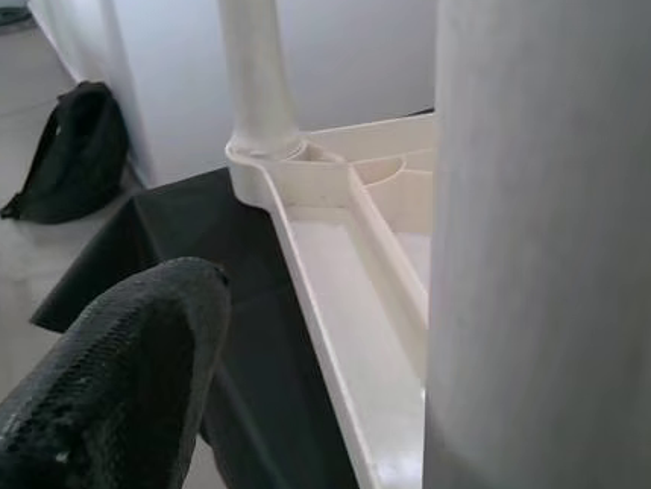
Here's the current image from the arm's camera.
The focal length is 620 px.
[request] From where the camera stands, is point (480, 429) or point (188, 231) closer?
(A) point (188, 231)
(B) point (480, 429)
[reply] (B)
[request] Relative to the camera, is point (73, 418) farther off than point (266, 217)?
(A) Yes
(B) No
[reply] (B)
[request] At what distance from the camera does point (355, 366) appear?
(A) 0.285 m
(B) 0.726 m
(C) 0.455 m
(D) 1.160 m
[reply] (A)
[request] How do point (566, 439) and point (188, 327) compare, which is closer to the camera?
(A) point (566, 439)
(B) point (188, 327)
[reply] (A)
[request] How long would a straight line from point (266, 217) to point (355, 366) be?
(A) 0.180 m
(B) 0.119 m
[reply] (A)
